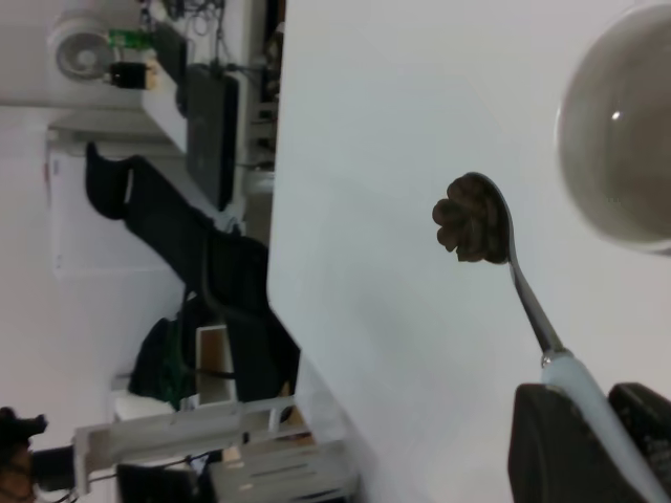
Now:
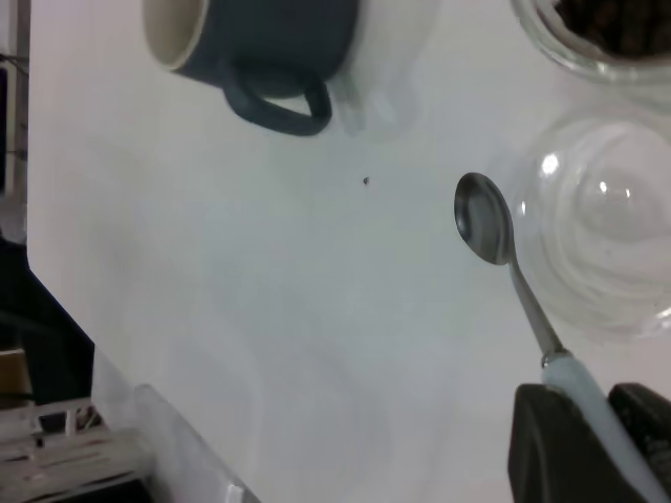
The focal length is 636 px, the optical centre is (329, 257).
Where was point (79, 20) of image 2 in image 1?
[353, 62]
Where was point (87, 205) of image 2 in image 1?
[348, 268]
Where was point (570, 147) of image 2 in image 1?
out of view
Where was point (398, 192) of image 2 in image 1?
out of view
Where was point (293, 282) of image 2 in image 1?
out of view
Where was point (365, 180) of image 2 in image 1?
out of view
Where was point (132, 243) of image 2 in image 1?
[412, 334]
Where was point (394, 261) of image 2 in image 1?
out of view
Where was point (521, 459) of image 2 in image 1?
on the gripper
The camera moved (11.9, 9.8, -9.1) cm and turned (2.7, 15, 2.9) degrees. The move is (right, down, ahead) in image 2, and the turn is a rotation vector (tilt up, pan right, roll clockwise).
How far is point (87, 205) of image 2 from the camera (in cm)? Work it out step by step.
Match in image 1: (348, 268)
Lens distortion: small
Without the rotation = (348, 268) rotated by (-2.7, -15, -2.9) degrees = (180, 302)
Shift in y = 302 - 205 = 97 px
Pixels from centre = 302 - 257 = 45 px
Depth = (focal length * move down - pixels from centre * move ahead) / shift = (636 * 9.8 - 45 * (-9.1)) / 97 = (6232.8 - (-409.5)) / 97 = 6642.3 / 97 = 68.5 cm
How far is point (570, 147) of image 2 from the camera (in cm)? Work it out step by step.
Match in image 1: out of view, so can't triangulate
Estimated depth ~ 24.5 cm
